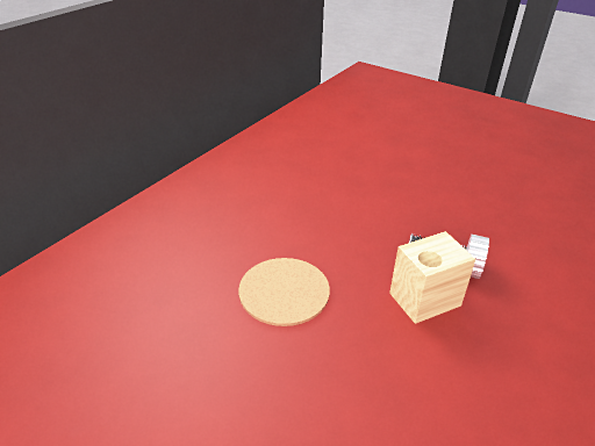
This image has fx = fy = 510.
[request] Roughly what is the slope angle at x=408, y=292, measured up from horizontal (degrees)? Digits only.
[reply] 90
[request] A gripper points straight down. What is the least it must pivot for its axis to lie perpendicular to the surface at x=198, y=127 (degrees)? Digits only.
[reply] 90
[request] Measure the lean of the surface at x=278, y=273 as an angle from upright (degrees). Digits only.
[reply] 90
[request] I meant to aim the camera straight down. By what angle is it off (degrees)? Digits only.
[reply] 52
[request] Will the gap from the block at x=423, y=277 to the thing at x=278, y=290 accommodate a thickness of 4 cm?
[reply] yes
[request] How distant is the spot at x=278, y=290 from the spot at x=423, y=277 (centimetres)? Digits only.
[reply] 16
